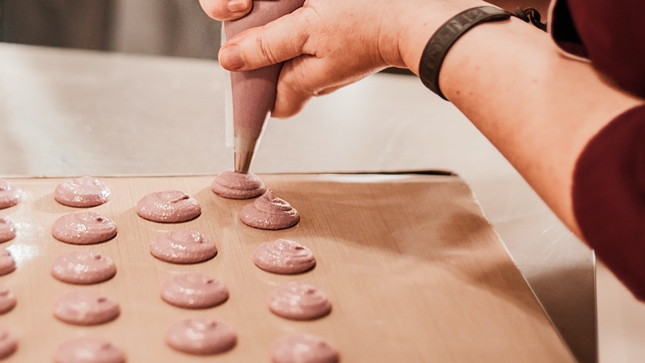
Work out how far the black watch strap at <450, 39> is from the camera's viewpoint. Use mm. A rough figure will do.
776mm

